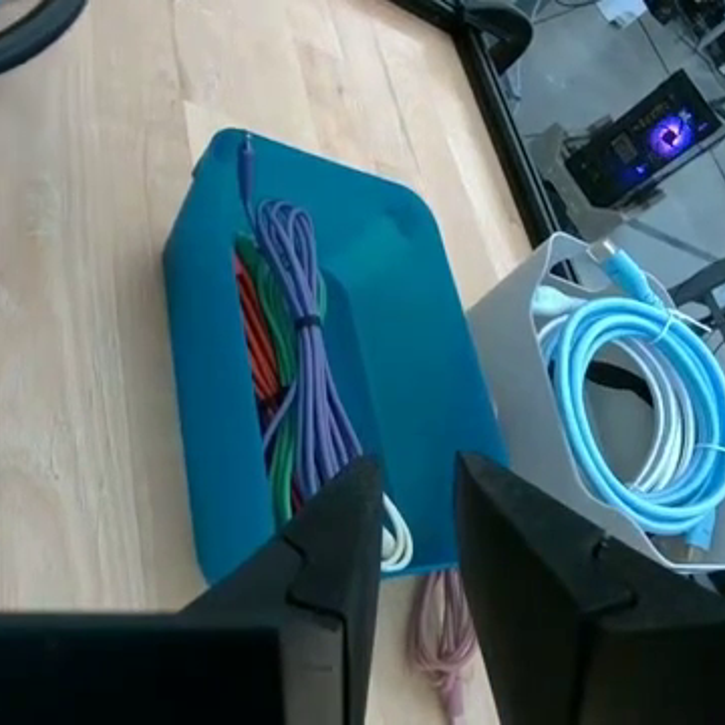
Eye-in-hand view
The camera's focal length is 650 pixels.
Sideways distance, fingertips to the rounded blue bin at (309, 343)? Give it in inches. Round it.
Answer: Around 1in left.
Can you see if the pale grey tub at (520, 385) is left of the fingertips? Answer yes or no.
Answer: No
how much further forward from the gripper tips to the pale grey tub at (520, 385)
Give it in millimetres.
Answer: That'd be 236mm.
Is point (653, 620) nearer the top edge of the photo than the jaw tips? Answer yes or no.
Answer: No.
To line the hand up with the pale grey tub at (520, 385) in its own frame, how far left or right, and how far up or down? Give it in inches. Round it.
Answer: Go 3in right and 3in down.
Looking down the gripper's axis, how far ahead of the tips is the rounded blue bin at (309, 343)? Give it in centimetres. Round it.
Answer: Roughly 17cm.
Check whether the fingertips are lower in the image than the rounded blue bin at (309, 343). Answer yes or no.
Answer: Yes.
